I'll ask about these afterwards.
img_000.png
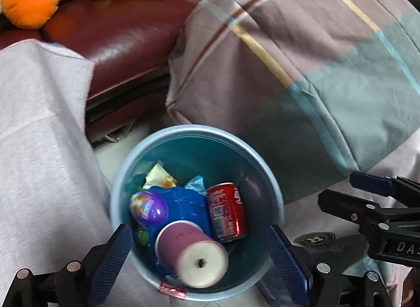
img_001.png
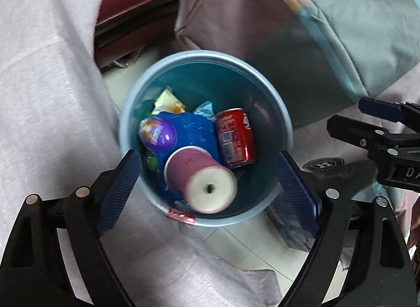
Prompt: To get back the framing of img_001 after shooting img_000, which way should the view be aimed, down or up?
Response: down

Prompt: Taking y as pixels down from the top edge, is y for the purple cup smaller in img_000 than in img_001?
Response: no

